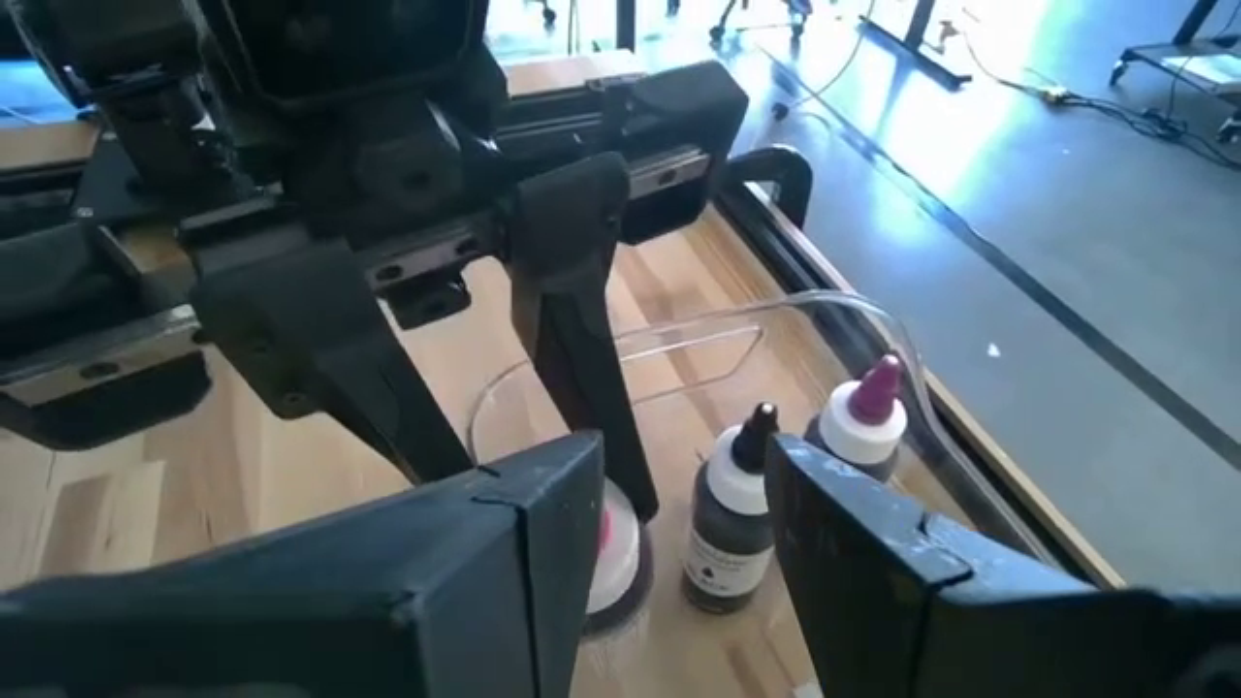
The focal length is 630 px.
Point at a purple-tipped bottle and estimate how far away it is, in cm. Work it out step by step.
Pixel: (856, 429)
Opposite edges: (836, 390), (904, 428)
Apparent size = √((904 - 836)² + (428 - 390)²) = 78 px
Real size ≈ 2.6 cm
Depth = focal length × real size / apparent size = 630 × 2.6 / 78 = 21.0 cm
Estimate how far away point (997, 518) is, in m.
0.29
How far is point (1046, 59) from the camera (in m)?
2.73
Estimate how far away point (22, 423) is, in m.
0.12
